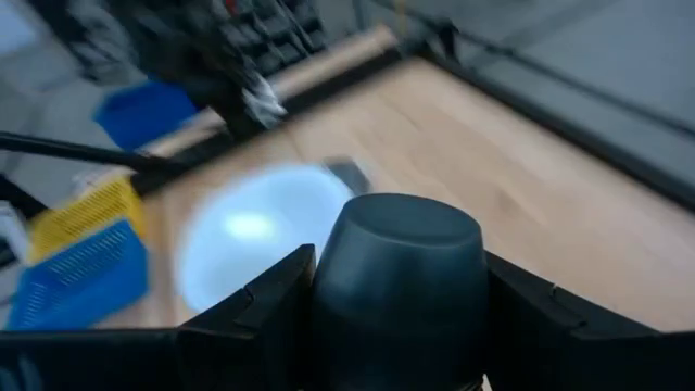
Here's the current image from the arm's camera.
farther of the spot at 188,194 and the spot at 530,95: spot at 530,95
the spot at 591,246 depth value (cm): 36.0
the spot at 203,35 depth (cm): 38.4
less depth (the spot at 460,224 vs the spot at 546,144): spot at 460,224
depth of the spot at 669,39 (cm): 185.7
spatial distance the spot at 591,246 to the spot at 460,224 (cm): 35.6
